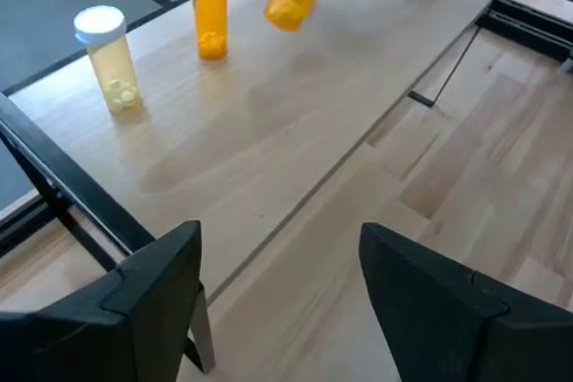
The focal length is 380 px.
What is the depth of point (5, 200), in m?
1.340
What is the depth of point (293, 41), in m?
0.296
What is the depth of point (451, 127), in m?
0.453
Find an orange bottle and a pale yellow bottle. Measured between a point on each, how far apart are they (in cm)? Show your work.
Orange bottle: at (208, 11), depth ≈ 25.3 cm
Pale yellow bottle: at (111, 57), depth ≈ 21.3 cm
Gap in the image plane ≈ 6.6 cm
Depth gap = 25.3 - 21.3 = 4.0 cm
Distance = sqrt(gap in the image plane^2 + depth gap^2) = sqrt(6.6^2 + 4.0^2) = 7.7 cm
